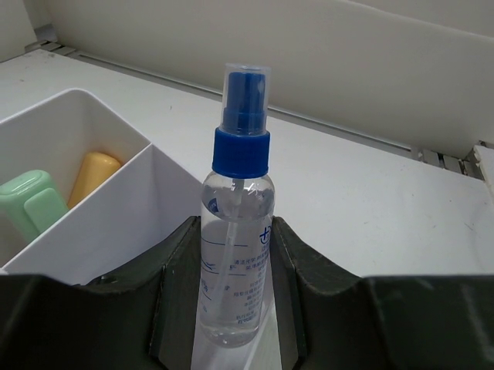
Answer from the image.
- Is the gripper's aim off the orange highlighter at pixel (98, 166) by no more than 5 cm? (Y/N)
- N.
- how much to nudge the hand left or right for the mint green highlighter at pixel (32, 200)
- Around 8.7 cm left.
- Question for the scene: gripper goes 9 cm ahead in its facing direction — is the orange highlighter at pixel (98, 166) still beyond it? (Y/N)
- N.
